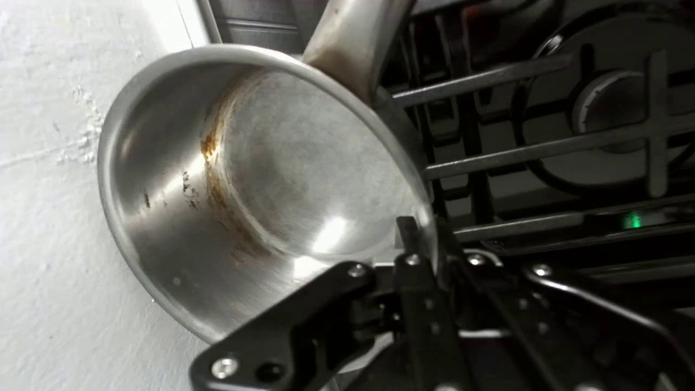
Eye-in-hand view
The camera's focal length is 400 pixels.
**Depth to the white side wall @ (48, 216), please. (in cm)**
17.5cm.

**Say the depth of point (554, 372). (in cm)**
7.4cm.

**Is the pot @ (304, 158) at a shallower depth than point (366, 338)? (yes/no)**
No.

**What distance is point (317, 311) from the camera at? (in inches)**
4.0in.

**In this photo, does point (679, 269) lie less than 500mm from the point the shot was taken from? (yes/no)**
Yes.

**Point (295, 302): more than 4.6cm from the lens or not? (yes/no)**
Yes.

